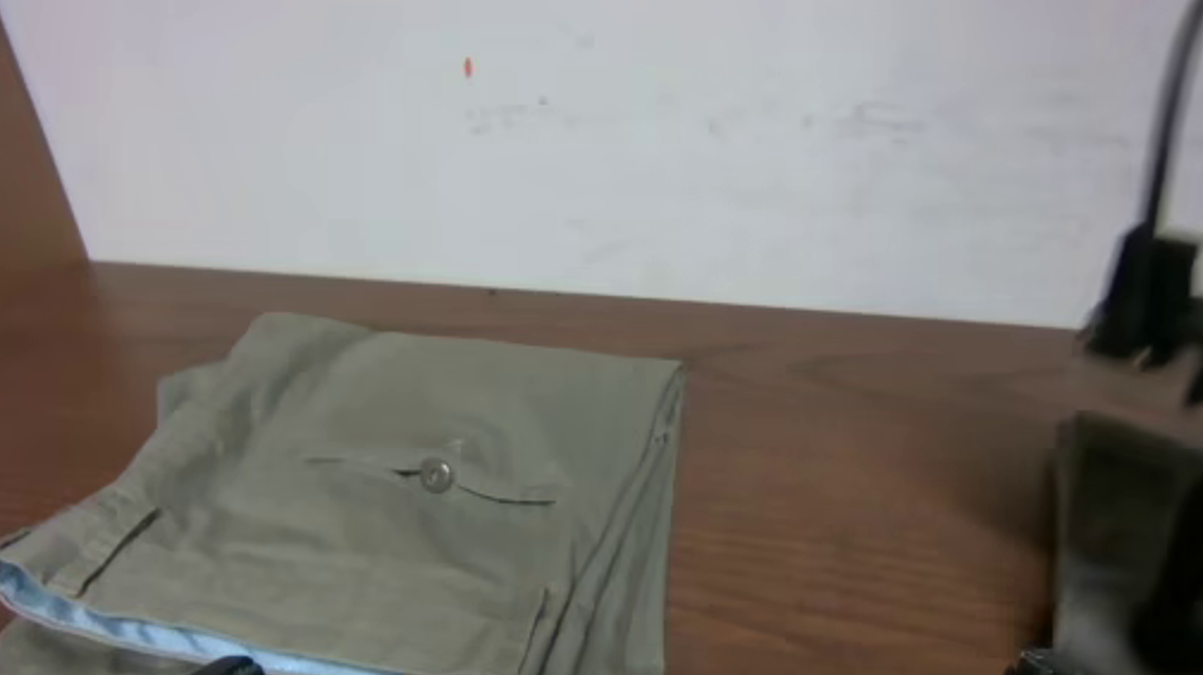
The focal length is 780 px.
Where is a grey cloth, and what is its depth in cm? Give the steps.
Position in the image: (445, 607)
Edges: (40, 524), (665, 583)
Span in pixels = sqrt((665 - 40)^2 + (583 - 524)^2) = 628 px
True span ≈ 25.3 cm
Distance = focal length * true span / span in pixels = 780 * 25.3 / 628 = 31.4 cm
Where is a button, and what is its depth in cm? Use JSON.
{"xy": [433, 468], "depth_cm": 37.0}
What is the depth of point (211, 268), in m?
0.639
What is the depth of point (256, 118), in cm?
56.3
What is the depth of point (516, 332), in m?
0.554
